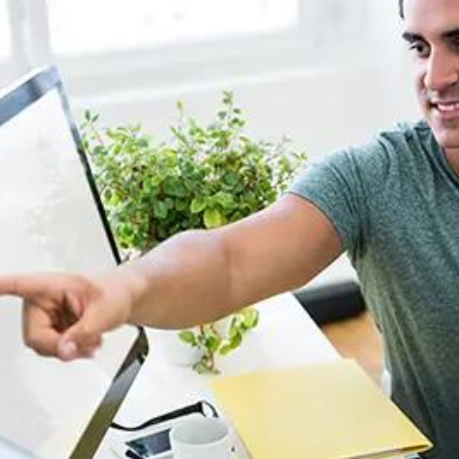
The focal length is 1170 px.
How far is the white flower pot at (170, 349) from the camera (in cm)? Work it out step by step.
Endpoints: (148, 330), (193, 367)
Real size ≈ 8.4 cm
Apparent size = sqrt((193 - 148)^2 + (367 - 330)^2) = 58 px
Depth = focal length * real size / apparent size = 1170 * 8.4 / 58 = 169.4 cm
